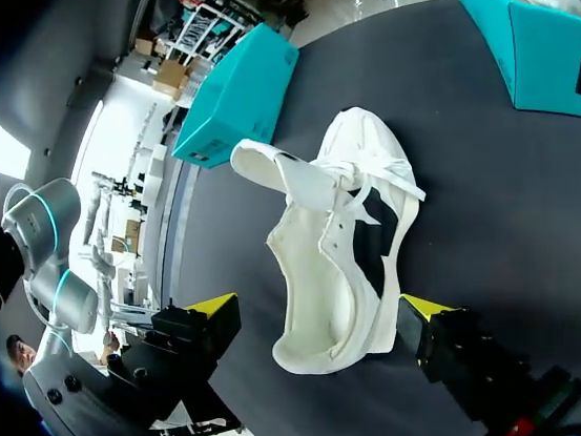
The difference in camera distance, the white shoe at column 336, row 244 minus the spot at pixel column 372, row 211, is -2.8 cm.
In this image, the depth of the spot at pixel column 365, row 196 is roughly 17.3 cm.
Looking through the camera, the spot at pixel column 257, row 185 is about 44.1 cm away.
